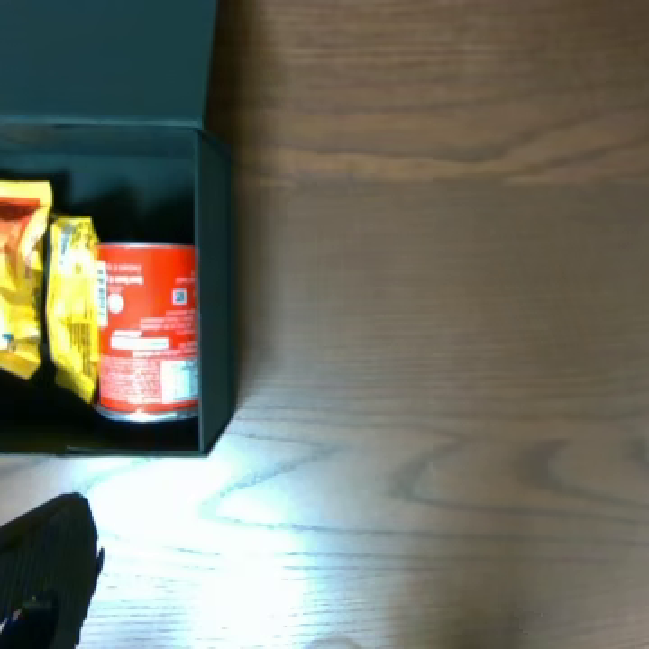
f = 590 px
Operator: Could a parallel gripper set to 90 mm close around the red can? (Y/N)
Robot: Y
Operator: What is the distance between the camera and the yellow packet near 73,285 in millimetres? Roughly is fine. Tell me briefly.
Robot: Maybe 350 mm.
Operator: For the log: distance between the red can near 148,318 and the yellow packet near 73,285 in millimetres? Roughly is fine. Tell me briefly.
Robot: Best guess: 59 mm.
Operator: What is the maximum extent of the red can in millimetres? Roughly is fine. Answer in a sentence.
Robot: It's about 101 mm long.
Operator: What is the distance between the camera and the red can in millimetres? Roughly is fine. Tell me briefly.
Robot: Depth: 332 mm.
